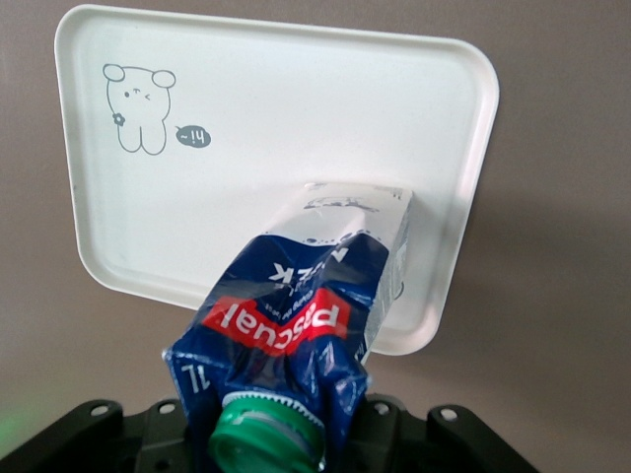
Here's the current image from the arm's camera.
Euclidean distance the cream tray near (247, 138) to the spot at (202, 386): 21.3 centimeters
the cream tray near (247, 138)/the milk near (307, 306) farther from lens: The cream tray
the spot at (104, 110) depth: 29.5 centimeters
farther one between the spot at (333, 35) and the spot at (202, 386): The spot at (333, 35)
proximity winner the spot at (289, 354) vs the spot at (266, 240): The spot at (289, 354)
